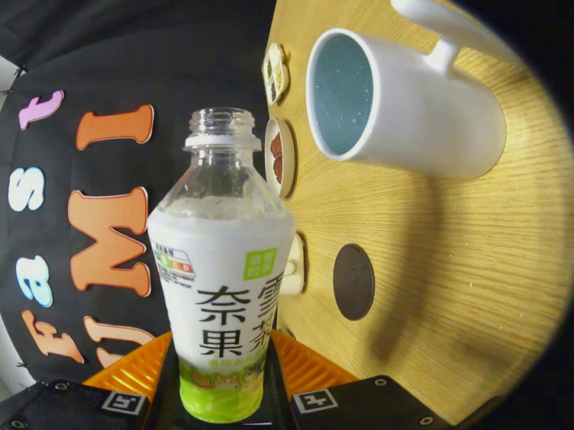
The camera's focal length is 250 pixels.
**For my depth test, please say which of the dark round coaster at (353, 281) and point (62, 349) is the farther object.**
point (62, 349)

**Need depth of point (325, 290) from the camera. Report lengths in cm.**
35.1 cm

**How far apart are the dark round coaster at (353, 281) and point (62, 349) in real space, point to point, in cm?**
111.4 cm

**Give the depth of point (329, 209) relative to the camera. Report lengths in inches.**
14.3 in

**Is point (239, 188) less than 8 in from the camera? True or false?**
true

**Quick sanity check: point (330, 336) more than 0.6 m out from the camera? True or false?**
false

